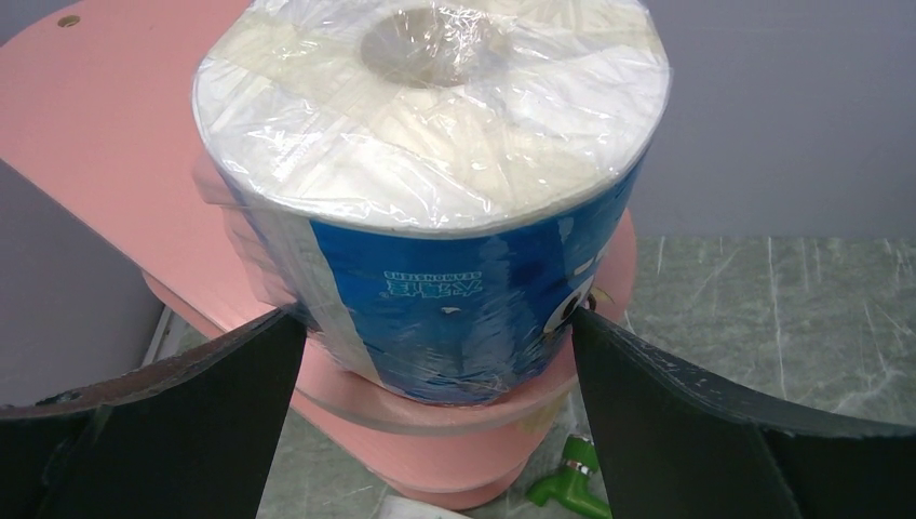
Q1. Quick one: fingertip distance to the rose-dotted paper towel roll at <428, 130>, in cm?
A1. The fingertips are 7.5 cm from the rose-dotted paper towel roll at <428, 130>.

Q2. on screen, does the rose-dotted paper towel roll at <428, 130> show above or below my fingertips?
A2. In the camera image, the rose-dotted paper towel roll at <428, 130> is above the fingertips.

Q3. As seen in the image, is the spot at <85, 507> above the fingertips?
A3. No.

